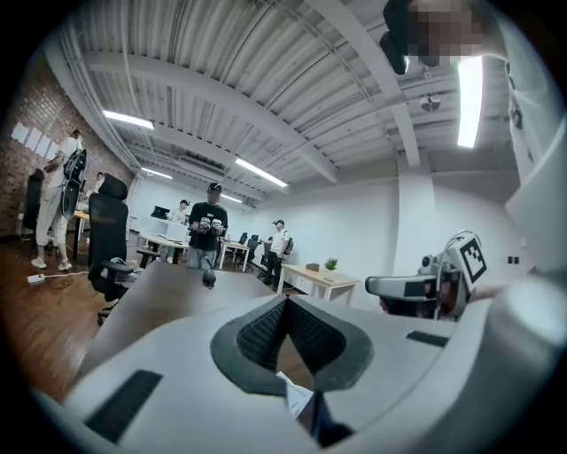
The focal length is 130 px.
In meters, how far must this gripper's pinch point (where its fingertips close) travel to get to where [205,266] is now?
1.603

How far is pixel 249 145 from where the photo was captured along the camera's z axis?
261.4cm

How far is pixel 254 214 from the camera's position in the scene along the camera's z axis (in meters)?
5.569

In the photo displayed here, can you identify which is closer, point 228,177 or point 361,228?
point 361,228

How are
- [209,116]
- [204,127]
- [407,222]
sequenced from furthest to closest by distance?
[204,127] > [209,116] > [407,222]

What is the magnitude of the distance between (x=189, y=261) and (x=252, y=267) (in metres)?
3.298

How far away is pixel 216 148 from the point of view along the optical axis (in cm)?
269.8

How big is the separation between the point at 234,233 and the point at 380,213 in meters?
5.175

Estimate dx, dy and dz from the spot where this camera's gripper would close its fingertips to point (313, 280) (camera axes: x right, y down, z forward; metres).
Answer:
(0.358, 0.637, 1.567)

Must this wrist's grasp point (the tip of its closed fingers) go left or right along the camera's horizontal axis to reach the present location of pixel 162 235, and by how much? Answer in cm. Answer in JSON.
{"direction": "left", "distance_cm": 183.7}

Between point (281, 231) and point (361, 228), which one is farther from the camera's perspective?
point (281, 231)

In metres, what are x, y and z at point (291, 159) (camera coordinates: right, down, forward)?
(0.129, -1.563, 2.824)

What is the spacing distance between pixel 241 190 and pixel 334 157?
3492 millimetres

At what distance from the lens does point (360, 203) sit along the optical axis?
237.6 cm

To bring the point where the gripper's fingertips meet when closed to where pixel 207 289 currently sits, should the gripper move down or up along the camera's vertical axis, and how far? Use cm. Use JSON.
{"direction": "down", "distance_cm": 28.1}

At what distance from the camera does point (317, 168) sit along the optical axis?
2470mm

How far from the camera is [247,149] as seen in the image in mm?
2746

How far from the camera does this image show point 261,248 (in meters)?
4.604

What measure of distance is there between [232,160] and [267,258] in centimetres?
258.1

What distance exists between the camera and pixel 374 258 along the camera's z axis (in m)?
2.007

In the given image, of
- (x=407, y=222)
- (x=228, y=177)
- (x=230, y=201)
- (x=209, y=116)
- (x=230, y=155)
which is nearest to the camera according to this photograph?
(x=407, y=222)

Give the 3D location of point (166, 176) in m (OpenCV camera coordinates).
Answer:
(-4.181, -1.852, 3.647)

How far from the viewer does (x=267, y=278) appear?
301.3cm

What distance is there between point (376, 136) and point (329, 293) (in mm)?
2438

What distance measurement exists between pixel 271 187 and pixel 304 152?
8.683 feet

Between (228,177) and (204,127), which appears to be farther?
(228,177)

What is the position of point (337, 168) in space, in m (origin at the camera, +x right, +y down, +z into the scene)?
(1.189, -1.364, 2.766)
